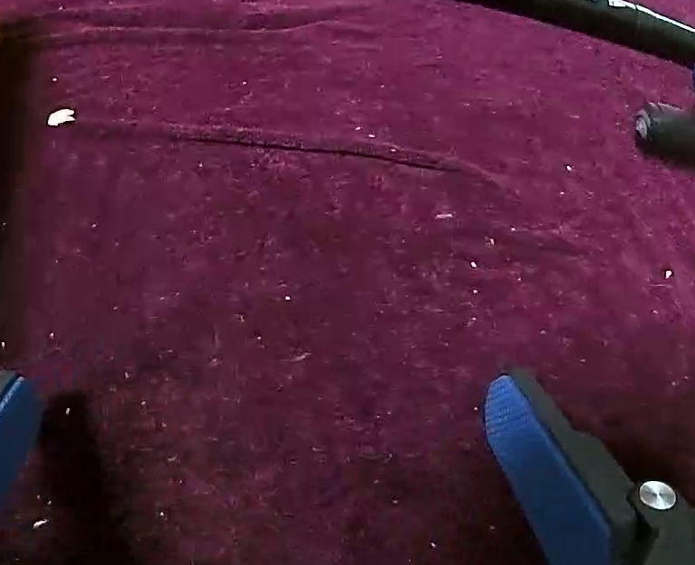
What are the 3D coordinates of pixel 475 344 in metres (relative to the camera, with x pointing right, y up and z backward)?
(0.030, -0.014, -0.125)

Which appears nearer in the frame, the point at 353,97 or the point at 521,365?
the point at 521,365

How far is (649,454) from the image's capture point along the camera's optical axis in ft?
0.374

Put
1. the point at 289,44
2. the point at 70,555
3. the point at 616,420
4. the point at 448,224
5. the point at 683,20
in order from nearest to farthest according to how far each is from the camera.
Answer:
1. the point at 70,555
2. the point at 616,420
3. the point at 448,224
4. the point at 289,44
5. the point at 683,20

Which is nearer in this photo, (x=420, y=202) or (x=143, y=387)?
(x=143, y=387)

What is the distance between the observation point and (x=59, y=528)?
0.099 meters

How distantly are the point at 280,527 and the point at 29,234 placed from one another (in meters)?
0.098

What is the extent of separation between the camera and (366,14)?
177 millimetres

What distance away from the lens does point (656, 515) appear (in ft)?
0.226

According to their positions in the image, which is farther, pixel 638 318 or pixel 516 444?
pixel 638 318

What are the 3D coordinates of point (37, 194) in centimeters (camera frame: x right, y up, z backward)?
(-8.6, 2.4, -13.6)

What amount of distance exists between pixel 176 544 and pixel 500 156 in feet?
0.419

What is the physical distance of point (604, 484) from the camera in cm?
7.7

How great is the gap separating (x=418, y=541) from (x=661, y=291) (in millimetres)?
90

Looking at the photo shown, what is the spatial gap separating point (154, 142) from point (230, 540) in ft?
0.352

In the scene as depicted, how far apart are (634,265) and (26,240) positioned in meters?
0.164

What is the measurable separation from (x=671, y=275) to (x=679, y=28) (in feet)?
0.360

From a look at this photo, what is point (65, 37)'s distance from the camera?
0.549ft

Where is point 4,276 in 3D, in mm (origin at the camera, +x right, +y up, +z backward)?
(-88, 0, -124)

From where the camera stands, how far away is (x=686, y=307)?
0.433 ft

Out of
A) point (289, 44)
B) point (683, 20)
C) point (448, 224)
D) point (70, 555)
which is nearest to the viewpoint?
point (70, 555)

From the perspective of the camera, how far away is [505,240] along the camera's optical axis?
0.138 m

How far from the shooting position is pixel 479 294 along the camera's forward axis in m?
0.131
